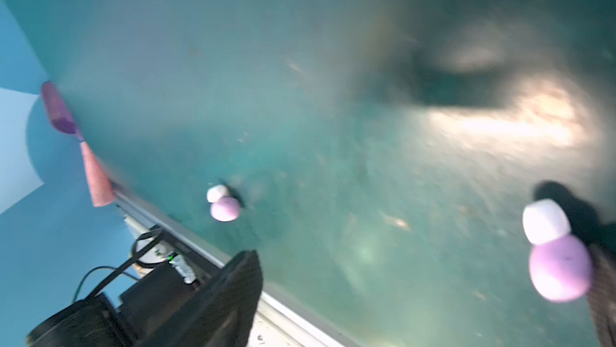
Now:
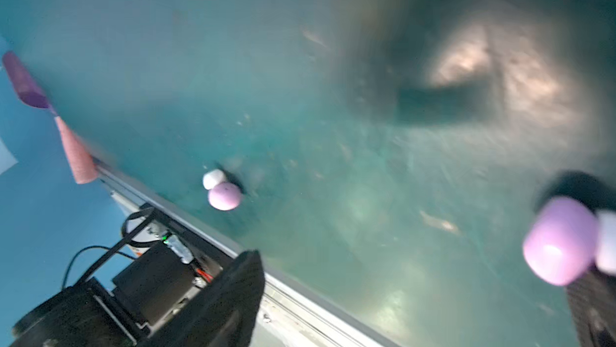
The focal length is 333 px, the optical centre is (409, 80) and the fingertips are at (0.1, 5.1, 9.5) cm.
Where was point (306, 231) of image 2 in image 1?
[295, 241]
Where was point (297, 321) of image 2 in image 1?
[287, 340]
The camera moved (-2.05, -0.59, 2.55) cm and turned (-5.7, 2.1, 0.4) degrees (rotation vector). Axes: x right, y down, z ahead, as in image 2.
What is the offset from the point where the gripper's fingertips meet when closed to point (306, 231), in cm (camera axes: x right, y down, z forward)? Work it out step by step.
Same point in image 1: (295, 241)
Lens distortion: small
Without the rotation = (295, 241) rotated by (5.7, -2.1, -0.4) degrees = (287, 204)
Disparity in y = 204 - 231 = -27 px
Pixels from centre = 204 - 80 = 124 px
Depth = (focal length · move down - pixels from centre · move ahead) / disparity = (333 · (-0.59) - 124 · 2.55) / (-27) = (-196.47 - 316.2) / (-27) = -512.67 / (-27) = 19.0 cm
Right of the camera ≈ -5.9 cm
Down from the camera ≈ 8.1 cm
From the fingertips = (right, down, depth) - fingertips = (-5.9, 8.1, 19.0) - (0.1, 5.1, 9.5) = (-6.0, 3.0, 9.5) cm
If I closed now, would that point be between the fingertips? no
